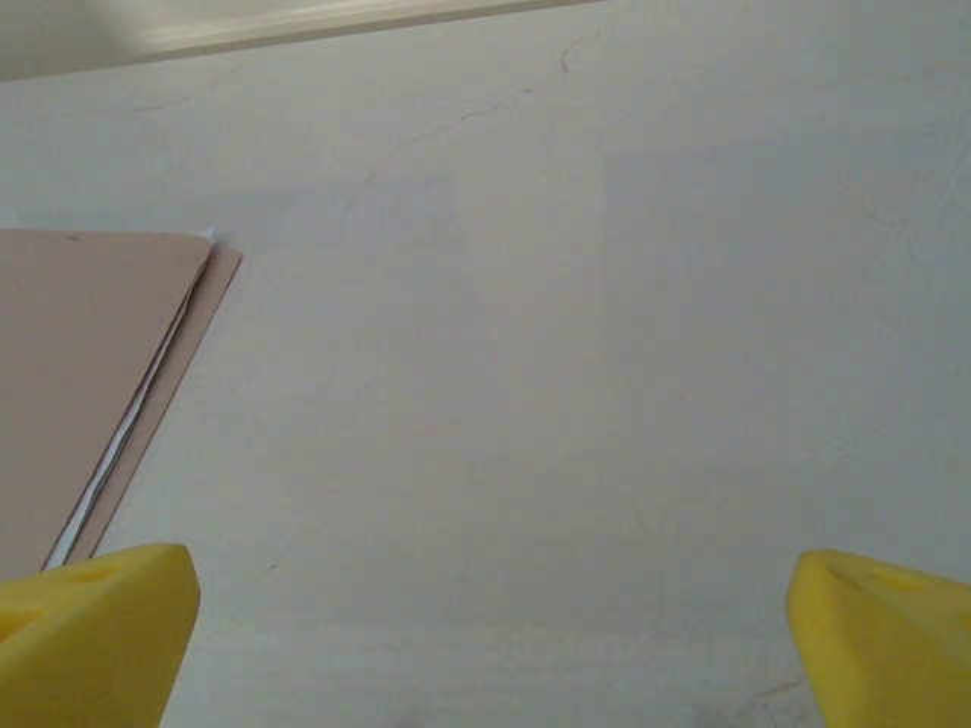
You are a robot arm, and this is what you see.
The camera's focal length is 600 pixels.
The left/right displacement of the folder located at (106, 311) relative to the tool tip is 0.159 meters to the left.
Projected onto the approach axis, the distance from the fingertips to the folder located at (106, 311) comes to 0.158 meters.
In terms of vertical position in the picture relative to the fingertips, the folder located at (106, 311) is further up.
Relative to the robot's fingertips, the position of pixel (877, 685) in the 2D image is lower.
